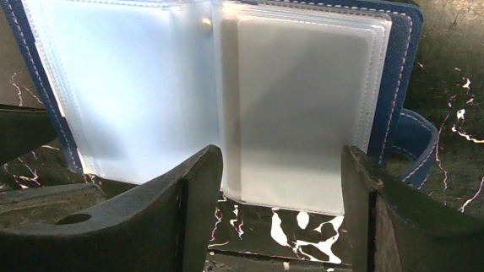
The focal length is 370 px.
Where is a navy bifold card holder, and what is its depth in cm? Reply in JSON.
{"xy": [179, 65], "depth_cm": 14.0}
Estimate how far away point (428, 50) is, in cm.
13.3
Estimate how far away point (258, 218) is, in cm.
20.0
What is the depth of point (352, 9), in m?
0.124
